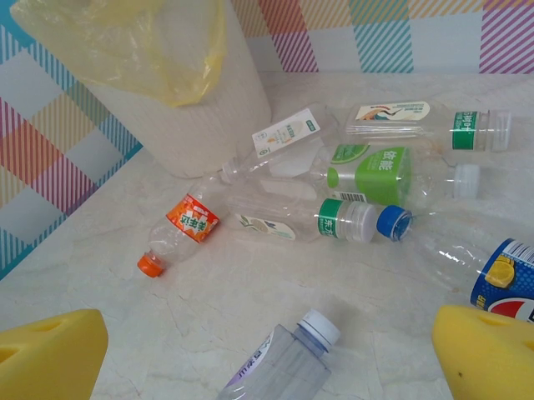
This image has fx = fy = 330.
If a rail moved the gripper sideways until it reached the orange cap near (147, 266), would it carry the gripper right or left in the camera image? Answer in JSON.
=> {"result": "left"}
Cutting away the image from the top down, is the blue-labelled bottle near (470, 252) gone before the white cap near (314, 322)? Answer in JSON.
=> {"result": "yes"}
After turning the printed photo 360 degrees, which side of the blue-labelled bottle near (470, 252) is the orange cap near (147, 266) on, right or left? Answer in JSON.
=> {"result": "left"}
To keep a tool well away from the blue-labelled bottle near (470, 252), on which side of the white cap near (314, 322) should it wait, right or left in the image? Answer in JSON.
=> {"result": "left"}
